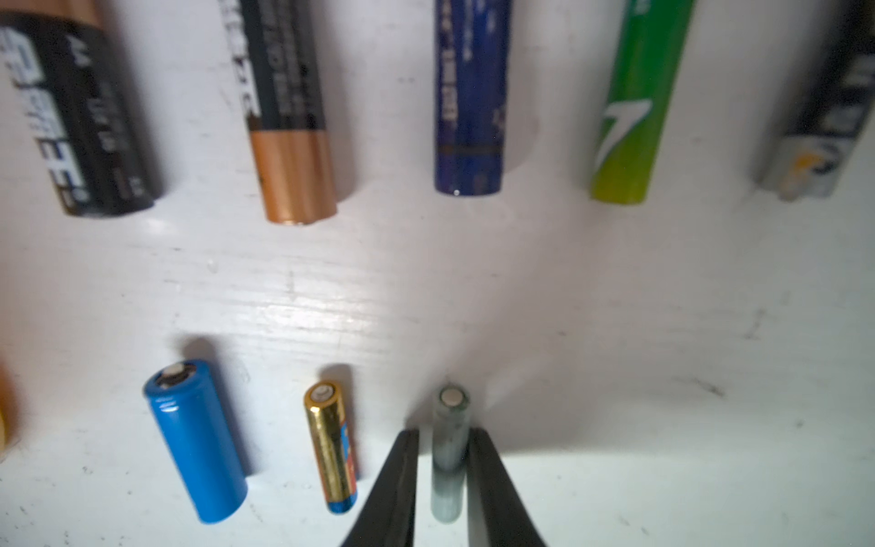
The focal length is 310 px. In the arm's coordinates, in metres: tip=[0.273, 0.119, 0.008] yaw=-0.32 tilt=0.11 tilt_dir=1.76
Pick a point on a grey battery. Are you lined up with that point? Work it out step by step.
Grey battery: pixel (451, 412)
Spot straight below the gripper: (438, 446)
Offset right in the picture ~ 0.004 m
Offset up in the picture ~ 0.020 m
Picture right, in the arm's axes = (cos(yaw), sin(yaw)) = (cos(-0.32), sin(-0.32)) = (0.949, -0.315)
Picture up, in the arm's axes = (-sin(yaw), cos(yaw)) = (0.315, 0.949)
Move = offset right * picture right + offset up * picture up = 0.004 * (0.949, -0.315) + 0.020 * (0.315, 0.949) = (0.010, 0.018) m
Target = tip + move = (0.273, 0.119) + (0.010, 0.018) = (0.283, 0.137) m
Distance to move = sqrt(0.010**2 + 0.018**2) = 0.021 m
Lined up (within 0.02 m)? 0.021 >= 0.02, so no
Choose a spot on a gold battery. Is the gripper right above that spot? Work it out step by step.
Gold battery: pixel (331, 445)
Spot straight below the gripper: (438, 446)
Offset right in the picture ~ -0.029 m
Offset up in the picture ~ 0.009 m
Picture right, in the arm's axes = (cos(yaw), sin(yaw)) = (cos(-0.32), sin(-0.32)) = (0.949, -0.315)
Picture up, in the arm's axes = (-sin(yaw), cos(yaw)) = (0.315, 0.949)
Move = offset right * picture right + offset up * picture up = -0.029 * (0.949, -0.315) + 0.009 * (0.315, 0.949) = (-0.025, 0.018) m
Target = tip + move = (0.273, 0.119) + (-0.025, 0.018) = (0.248, 0.137) m
Distance to move = sqrt((-0.025)**2 + 0.018**2) = 0.031 m
Lined up (within 0.02 m)? 0.031 >= 0.02, so no
